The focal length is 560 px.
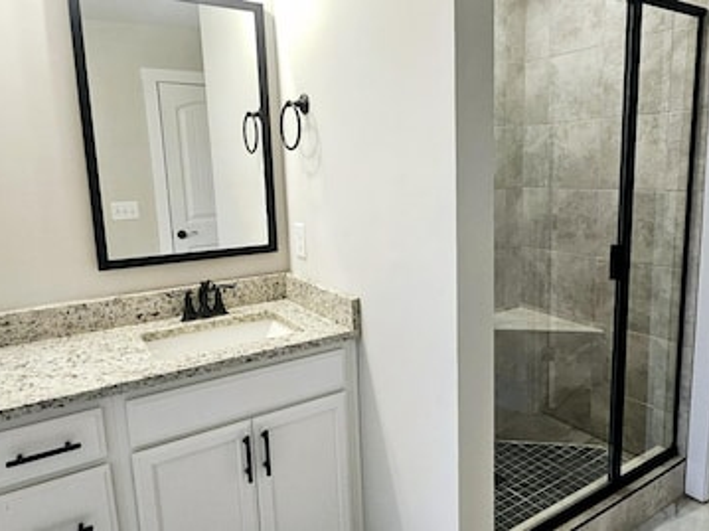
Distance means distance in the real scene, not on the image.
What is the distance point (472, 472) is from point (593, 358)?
4.00 feet

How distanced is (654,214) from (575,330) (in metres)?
0.65

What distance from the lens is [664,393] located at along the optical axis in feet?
7.23

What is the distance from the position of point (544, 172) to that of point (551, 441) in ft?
4.01

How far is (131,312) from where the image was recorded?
6.02 ft

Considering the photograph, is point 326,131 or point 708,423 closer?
point 326,131

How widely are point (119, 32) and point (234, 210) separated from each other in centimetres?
65

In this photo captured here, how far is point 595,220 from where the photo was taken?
231cm

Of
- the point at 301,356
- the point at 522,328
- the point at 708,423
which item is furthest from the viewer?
the point at 522,328

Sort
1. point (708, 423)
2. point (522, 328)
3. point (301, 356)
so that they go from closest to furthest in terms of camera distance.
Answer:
point (301, 356), point (708, 423), point (522, 328)

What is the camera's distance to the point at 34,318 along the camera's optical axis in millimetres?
1696

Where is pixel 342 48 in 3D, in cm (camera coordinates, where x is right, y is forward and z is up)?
(-3, 156, 61)

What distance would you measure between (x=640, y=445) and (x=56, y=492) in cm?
207

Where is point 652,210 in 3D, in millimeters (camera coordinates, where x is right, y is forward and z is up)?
(1136, 2084, 210)

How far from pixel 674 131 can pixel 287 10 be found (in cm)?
144

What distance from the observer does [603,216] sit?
2.24m

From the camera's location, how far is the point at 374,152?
4.90 ft

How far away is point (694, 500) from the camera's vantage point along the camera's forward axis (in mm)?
2153

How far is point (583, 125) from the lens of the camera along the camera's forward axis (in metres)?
2.35

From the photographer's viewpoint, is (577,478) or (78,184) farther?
(577,478)

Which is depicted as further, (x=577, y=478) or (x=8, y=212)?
(x=577, y=478)

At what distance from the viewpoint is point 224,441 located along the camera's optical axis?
153 cm

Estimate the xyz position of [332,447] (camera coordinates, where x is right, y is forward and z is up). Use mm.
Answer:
(-64, 1703, -555)
